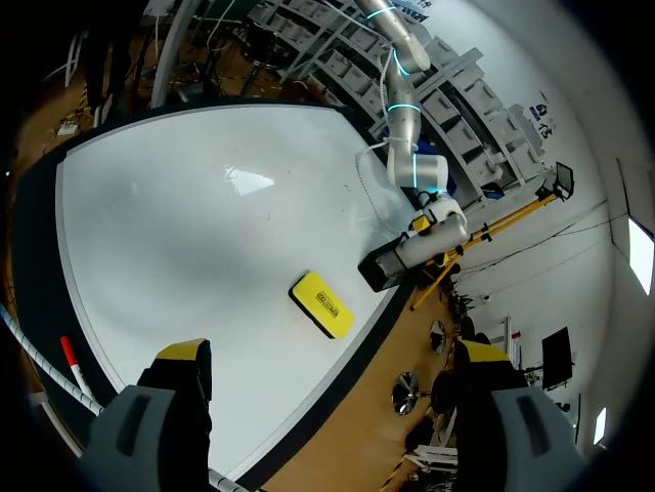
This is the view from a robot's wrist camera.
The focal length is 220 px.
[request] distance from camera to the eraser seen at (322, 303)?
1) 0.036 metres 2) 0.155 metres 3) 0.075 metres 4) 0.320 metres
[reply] 4) 0.320 metres
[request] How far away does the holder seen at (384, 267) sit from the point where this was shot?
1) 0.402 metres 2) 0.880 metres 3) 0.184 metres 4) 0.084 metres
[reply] 1) 0.402 metres
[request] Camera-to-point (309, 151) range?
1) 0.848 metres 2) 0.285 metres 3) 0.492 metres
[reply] 3) 0.492 metres
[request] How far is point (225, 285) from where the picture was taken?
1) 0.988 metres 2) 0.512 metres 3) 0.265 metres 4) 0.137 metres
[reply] 3) 0.265 metres
